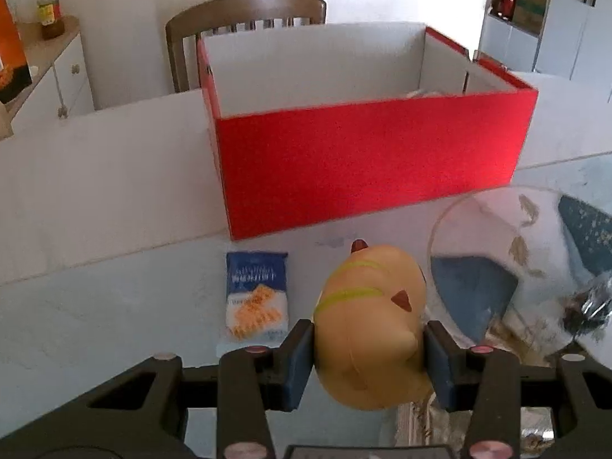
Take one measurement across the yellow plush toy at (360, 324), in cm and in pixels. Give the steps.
Real size ≈ 3.6 cm
Opposite edges: (315, 327), (421, 322)
Apparent size = √((421 - 315)² + (327 - 322)²) = 106 px
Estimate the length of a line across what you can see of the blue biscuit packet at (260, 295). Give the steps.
Real size ≈ 4.0 cm
Opposite edges: (226, 295), (286, 295)
Apparent size = 286 - 226 = 60 px
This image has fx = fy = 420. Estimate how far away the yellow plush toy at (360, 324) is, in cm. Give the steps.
Depth = focal length × real size / apparent size = 420 × 3.6 / 106 = 14.3 cm
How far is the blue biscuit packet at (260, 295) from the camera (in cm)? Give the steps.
Depth = focal length × real size / apparent size = 420 × 4.0 / 60 = 28.0 cm
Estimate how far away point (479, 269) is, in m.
0.320
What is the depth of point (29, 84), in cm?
47.9
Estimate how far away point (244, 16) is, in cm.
96.6
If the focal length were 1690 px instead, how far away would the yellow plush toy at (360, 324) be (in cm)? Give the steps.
Depth = focal length × real size / apparent size = 1690 × 3.6 / 106 = 57.4 cm
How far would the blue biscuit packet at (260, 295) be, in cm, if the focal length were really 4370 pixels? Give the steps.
Depth = focal length × real size / apparent size = 4370 × 4.0 / 60 = 291.3 cm
